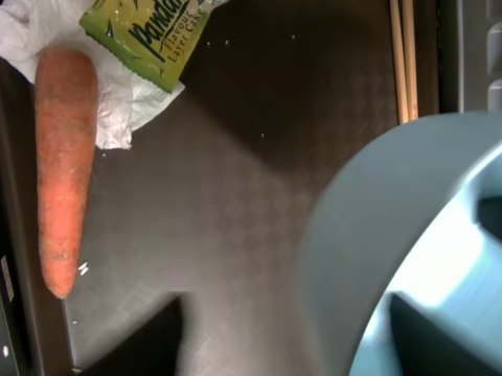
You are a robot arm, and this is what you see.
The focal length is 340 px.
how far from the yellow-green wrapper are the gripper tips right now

Approx. 17.5 cm

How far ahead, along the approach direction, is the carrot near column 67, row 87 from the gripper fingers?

Approx. 10.3 cm

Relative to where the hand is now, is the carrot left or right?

Left

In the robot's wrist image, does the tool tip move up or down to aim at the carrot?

Up

